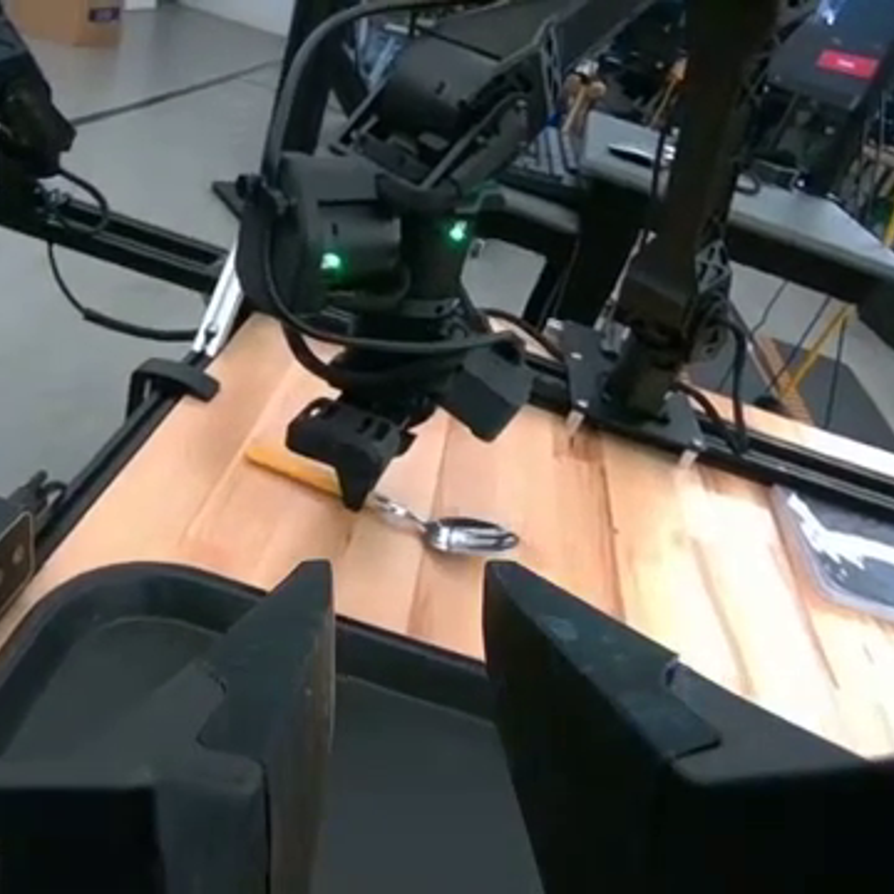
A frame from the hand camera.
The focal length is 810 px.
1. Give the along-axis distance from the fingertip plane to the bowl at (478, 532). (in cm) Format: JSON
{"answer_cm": 39.6}
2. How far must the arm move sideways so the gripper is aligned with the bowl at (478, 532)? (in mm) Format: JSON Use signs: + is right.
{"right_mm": 79}
